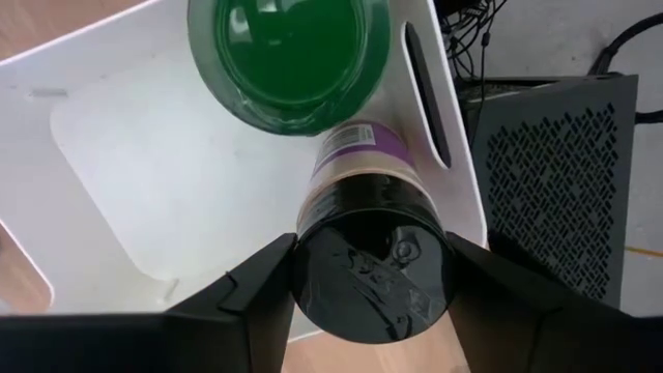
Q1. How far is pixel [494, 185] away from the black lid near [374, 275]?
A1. About 47.1 cm

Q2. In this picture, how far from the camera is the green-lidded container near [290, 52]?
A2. About 6.7 cm

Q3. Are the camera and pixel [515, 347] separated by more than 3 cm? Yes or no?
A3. Yes

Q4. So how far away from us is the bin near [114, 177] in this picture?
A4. About 18.6 cm

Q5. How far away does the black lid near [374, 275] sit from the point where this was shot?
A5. About 8.4 cm

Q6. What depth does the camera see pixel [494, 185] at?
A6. About 49.4 cm

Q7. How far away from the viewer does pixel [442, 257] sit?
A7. About 8.1 cm

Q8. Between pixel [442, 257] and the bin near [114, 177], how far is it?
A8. About 18.4 cm

